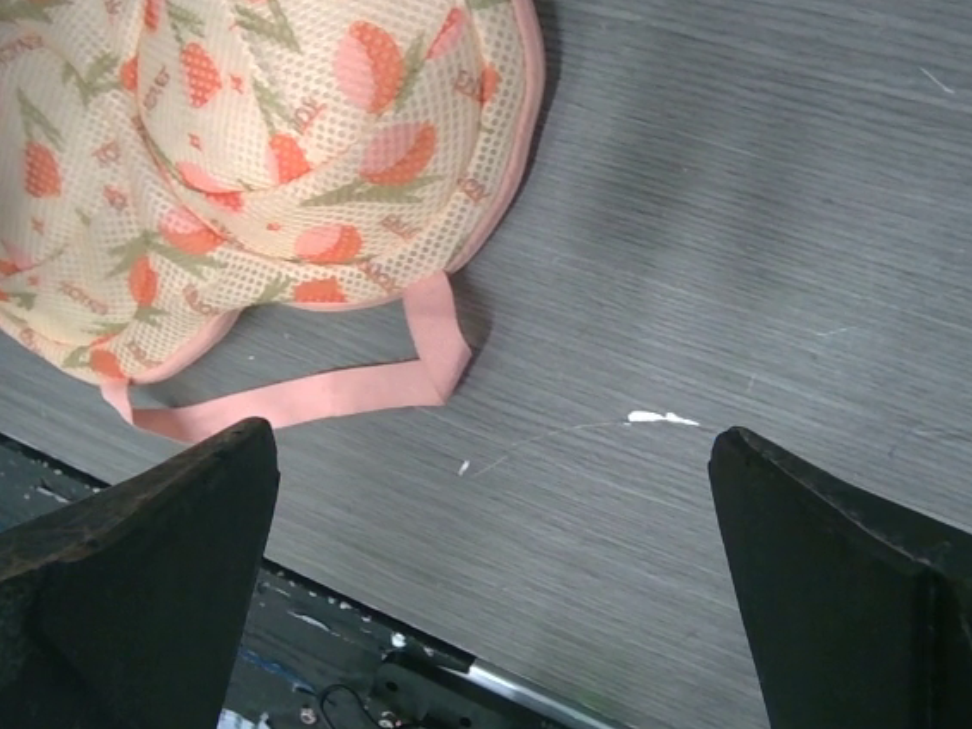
**Question:** 300 mm forward along the gripper axis — would that still leave it short of the laundry bag near x=214, y=134? Write 1 for yes and 0 for no.
**Answer:** 0

**Question:** how far left-right is the laundry bag near x=214, y=134 relative to the hand
**Answer:** left 96 mm

**Question:** Determine the left-right offset of the pink strip near x=341, y=392 from the fingertips.
**Answer:** left 71 mm

